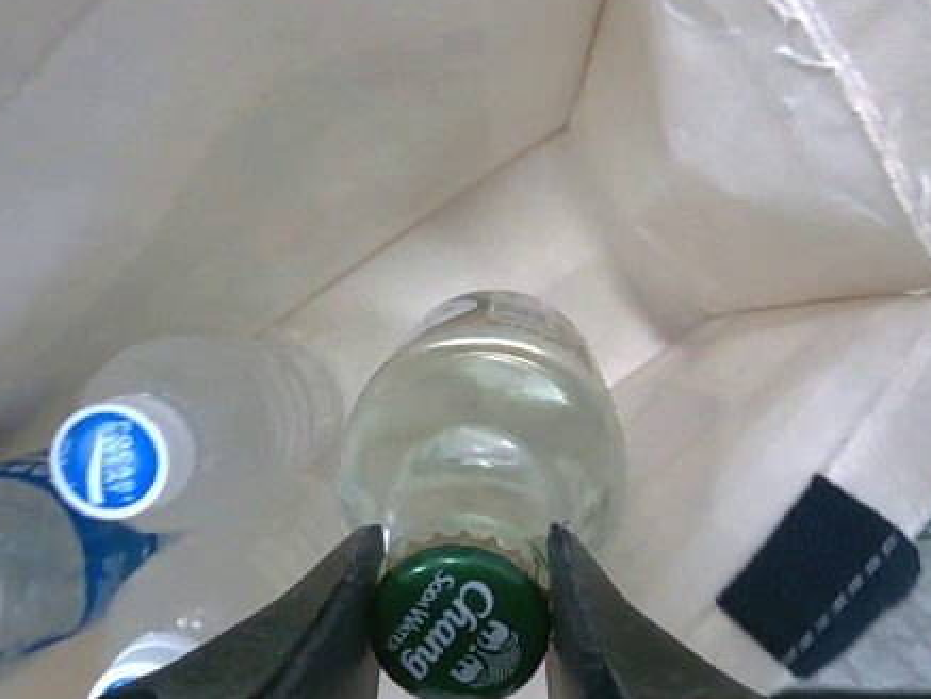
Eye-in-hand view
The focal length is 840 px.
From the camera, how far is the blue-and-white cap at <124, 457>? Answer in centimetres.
20.8 centimetres
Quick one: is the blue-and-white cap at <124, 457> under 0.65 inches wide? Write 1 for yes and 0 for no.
0
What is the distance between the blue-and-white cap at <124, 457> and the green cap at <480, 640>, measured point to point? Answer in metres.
0.148 metres
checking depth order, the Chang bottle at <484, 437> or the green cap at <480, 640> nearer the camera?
The green cap
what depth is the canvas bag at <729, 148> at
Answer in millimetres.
234 millimetres
